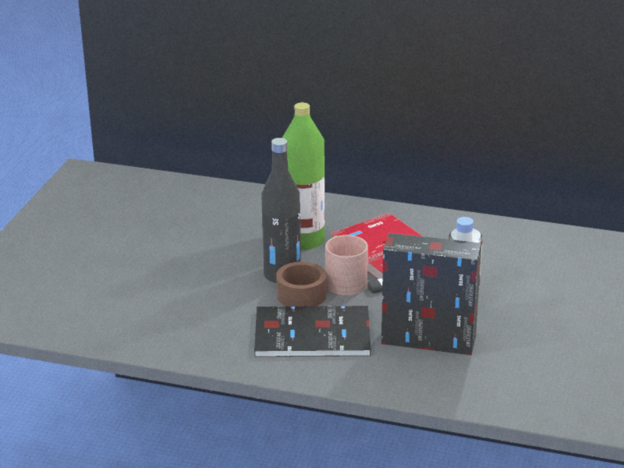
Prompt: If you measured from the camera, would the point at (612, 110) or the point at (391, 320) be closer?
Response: point at (391, 320)

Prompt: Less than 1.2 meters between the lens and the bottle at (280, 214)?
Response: no

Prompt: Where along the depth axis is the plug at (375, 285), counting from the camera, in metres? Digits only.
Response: 2.82

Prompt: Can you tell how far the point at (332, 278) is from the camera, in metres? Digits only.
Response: 2.81

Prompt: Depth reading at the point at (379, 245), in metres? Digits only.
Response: 2.94

